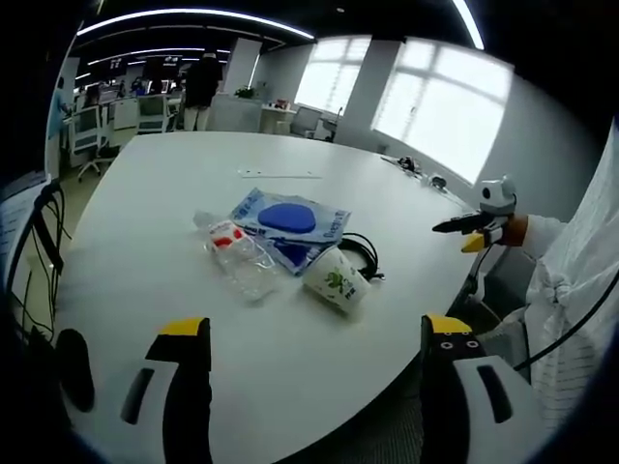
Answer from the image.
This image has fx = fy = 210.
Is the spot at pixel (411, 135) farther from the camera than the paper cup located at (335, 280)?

Yep

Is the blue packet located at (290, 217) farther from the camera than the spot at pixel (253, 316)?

Yep

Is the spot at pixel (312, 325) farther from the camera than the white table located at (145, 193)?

Nope

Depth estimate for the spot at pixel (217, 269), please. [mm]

276 mm

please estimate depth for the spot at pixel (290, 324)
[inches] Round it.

10 in

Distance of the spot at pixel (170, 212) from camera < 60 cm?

Yep

